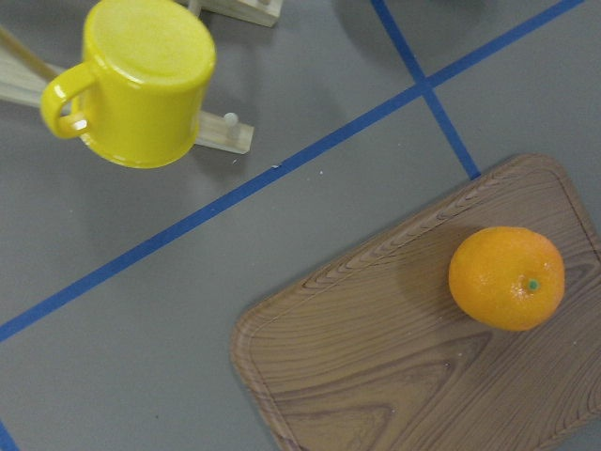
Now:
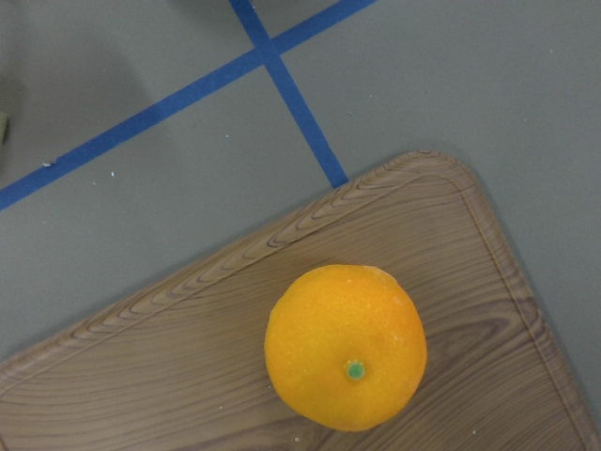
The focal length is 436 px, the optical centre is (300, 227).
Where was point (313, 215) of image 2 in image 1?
[465, 197]
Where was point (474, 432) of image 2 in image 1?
[576, 344]
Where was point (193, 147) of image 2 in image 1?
[376, 152]
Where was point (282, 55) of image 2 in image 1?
[434, 89]
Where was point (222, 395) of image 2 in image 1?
[410, 324]
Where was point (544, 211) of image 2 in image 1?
out of view
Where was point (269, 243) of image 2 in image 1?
[438, 217]
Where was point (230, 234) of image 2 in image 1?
[403, 213]
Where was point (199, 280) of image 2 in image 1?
[392, 243]
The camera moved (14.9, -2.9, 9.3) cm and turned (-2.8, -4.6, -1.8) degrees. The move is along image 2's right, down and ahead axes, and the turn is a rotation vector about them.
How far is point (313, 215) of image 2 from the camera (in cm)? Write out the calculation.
In image 1: (465, 197)
Lens distortion: small
Corrected for the turn = (465, 197) rotated by (2.8, 4.6, 1.8) degrees = (508, 180)
Shift in x = 508 - 313 = 195 px
Pixels from centre = 508 - 300 = 208 px
Depth = (focal length * move right - pixels from centre * move ahead) / shift = (436 * 14.9 - 208 * 9.3) / 195 = (6496.4 - 1934.4) / 195 = 4562 / 195 = 23.4 cm
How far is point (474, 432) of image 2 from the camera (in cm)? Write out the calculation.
In image 1: (576, 344)
Lens distortion: small
Corrected for the turn = (576, 344) rotated by (2.8, 4.6, 1.8) degrees = (620, 337)
Shift in x = 620 - 474 = 146 px
Pixels from centre = 620 - 300 = 320 px
Depth = (focal length * move right - pixels from centre * move ahead) / shift = (436 * 14.9 - 320 * 9.3) / 146 = (6496.4 - 2976) / 146 = 3520.4 / 146 = 24.1 cm
